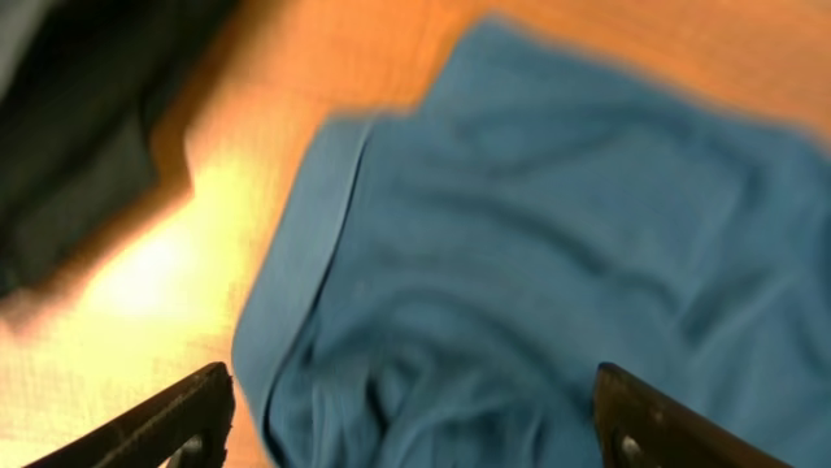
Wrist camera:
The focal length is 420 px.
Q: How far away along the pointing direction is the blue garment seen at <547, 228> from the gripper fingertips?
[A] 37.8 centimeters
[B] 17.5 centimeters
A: B
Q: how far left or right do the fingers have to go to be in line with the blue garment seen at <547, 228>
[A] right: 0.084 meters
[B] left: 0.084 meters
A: A
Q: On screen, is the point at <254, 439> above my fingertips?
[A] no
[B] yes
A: A
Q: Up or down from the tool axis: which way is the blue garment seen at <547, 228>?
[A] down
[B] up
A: A
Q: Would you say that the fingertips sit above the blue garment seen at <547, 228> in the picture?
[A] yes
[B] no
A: B
